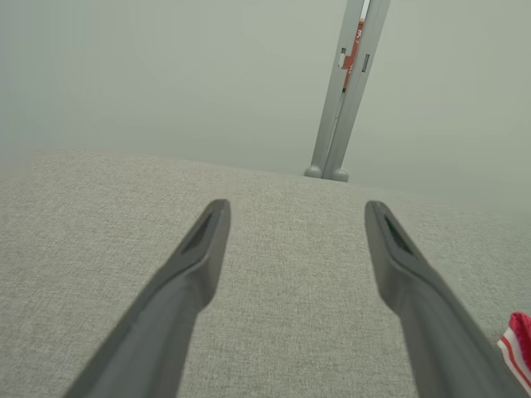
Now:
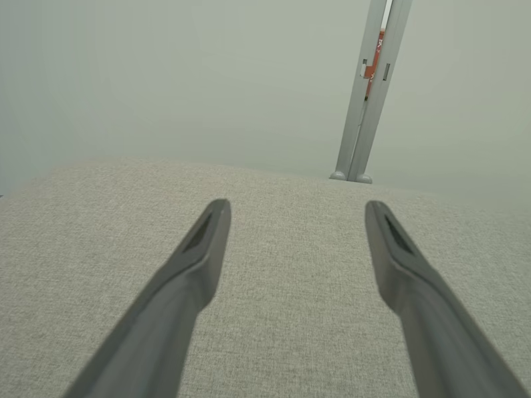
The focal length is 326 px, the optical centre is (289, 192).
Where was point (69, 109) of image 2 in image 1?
[19, 92]
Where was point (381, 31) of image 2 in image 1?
[360, 22]
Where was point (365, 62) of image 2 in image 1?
[344, 52]
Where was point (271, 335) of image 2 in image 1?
[227, 370]
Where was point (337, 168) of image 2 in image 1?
[312, 162]
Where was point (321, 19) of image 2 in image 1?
[298, 2]
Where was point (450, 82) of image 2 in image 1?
[430, 76]
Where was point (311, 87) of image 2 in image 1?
[287, 76]
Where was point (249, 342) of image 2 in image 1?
[199, 380]
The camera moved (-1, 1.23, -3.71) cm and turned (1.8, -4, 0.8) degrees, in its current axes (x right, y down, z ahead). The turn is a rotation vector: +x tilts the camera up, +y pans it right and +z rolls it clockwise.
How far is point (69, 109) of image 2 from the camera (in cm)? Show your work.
Match in image 1: (19, 92)
Lens distortion: too large to triangulate
Depth ~ 72.6 cm
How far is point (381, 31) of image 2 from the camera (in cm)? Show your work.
Match in image 1: (360, 22)
Lens distortion: small
Corrected for the turn = (360, 22) rotated by (-1.8, 4, -0.8) degrees = (381, 31)
Shift in x = 381 - 381 = 0 px, too small to triangulate
Depth ~ 65.5 cm
